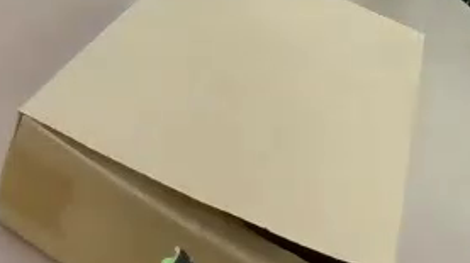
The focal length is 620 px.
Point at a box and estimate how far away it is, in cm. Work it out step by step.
Pixel: (231, 128)
Endpoints: (75, 58), (397, 239)
Apparent span = sqrt((397 - 75)**2 + (239 - 58)**2) = 369 px
Actual span ~ 19.5 cm
Distance = focal length * actual span / apparent span = 620 * 19.5 / 369 = 32.8 cm
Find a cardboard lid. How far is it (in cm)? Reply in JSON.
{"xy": [246, 87], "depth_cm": 35.4}
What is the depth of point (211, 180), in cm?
28.5
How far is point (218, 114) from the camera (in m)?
0.33
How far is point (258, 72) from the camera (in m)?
0.37
